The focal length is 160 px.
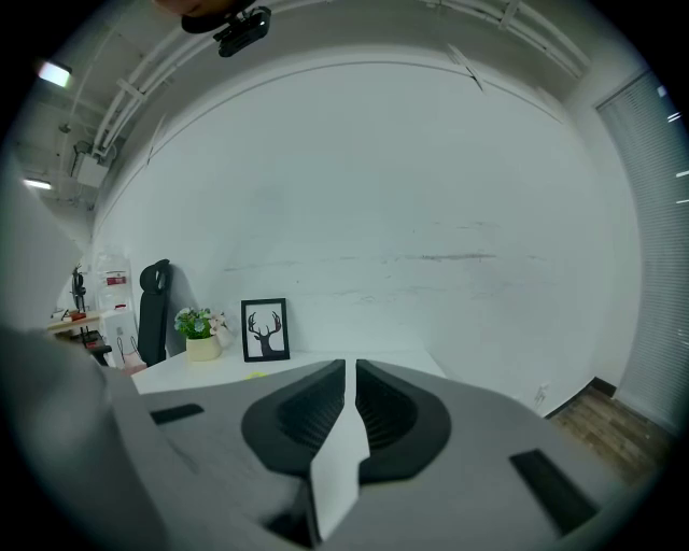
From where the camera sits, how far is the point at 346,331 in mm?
520

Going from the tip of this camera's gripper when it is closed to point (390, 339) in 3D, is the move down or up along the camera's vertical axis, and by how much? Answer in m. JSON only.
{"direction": "down", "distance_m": 0.143}

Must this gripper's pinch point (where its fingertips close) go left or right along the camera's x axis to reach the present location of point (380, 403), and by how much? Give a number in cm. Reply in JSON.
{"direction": "right", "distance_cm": 2.5}

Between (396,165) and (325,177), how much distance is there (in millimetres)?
249

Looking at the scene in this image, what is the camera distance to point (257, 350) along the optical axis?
0.47 metres

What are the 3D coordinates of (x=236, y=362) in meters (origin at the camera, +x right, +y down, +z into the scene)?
(-0.369, 0.274, 0.443)

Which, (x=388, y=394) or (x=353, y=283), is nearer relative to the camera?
(x=388, y=394)

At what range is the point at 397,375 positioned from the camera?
0.08 meters

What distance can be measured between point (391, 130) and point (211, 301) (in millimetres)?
1003

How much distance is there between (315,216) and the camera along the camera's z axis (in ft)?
1.69

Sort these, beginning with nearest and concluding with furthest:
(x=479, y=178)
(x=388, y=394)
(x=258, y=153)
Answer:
(x=388, y=394)
(x=479, y=178)
(x=258, y=153)

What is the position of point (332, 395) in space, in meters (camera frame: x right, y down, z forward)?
(-0.009, 0.070, 0.086)

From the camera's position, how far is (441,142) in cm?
45.5

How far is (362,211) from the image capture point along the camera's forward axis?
0.50 metres

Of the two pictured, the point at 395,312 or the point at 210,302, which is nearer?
the point at 395,312

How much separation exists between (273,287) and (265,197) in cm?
34.0

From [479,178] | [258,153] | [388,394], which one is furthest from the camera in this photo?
[258,153]

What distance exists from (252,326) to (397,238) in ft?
1.80

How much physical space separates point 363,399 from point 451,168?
703 millimetres

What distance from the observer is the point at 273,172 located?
526mm

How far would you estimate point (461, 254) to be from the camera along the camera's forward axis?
1.534 feet

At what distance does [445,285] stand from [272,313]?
0.57 m

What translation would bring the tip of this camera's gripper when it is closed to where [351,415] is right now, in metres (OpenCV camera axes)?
(0.015, 0.224, 0.166)

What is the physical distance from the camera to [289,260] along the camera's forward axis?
1.741 ft

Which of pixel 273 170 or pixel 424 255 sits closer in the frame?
pixel 424 255

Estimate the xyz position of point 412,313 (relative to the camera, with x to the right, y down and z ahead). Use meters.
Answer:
(0.208, 0.110, 0.493)

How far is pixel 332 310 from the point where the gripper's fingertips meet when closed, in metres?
0.42
